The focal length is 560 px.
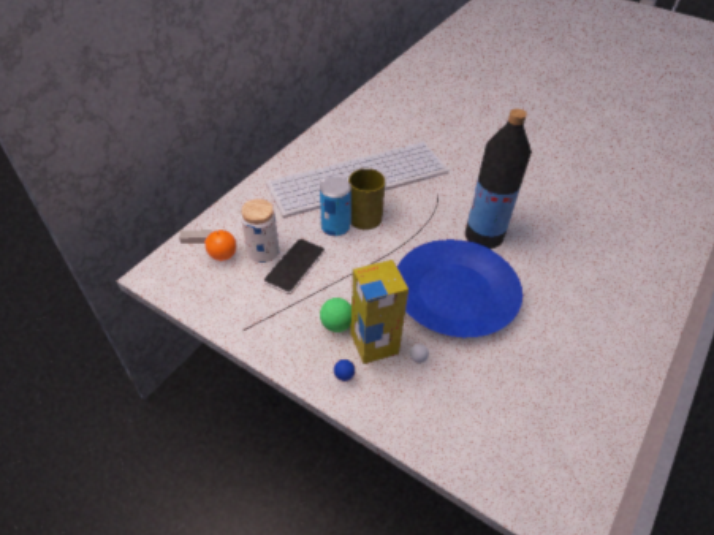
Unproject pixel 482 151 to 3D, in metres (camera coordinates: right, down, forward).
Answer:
(0.326, -0.302, 1.477)

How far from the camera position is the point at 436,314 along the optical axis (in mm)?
1107

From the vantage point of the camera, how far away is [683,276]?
3.929 feet

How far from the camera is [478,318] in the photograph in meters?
1.10

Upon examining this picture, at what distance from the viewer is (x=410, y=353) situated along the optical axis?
1.02 meters

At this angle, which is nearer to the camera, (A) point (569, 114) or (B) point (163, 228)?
(B) point (163, 228)

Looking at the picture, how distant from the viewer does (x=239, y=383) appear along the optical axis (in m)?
1.72

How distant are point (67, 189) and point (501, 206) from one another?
0.88 meters

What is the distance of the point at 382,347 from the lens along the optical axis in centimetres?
100.7

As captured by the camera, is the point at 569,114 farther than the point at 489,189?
Yes

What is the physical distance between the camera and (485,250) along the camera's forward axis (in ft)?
3.95

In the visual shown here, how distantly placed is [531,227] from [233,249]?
66.9 centimetres

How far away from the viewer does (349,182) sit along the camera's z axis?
119.1 centimetres

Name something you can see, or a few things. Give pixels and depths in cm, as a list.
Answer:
- ball (336, 314): 103.0 cm
- plate (459, 288): 115.3 cm
- mug (366, 203): 120.9 cm
- can (334, 206): 118.1 cm

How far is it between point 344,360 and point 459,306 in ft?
0.91

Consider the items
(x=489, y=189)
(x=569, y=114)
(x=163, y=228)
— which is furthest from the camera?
(x=569, y=114)

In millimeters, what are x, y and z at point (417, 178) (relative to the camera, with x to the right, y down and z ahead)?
(147, -217, 1375)

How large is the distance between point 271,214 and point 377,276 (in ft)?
1.00
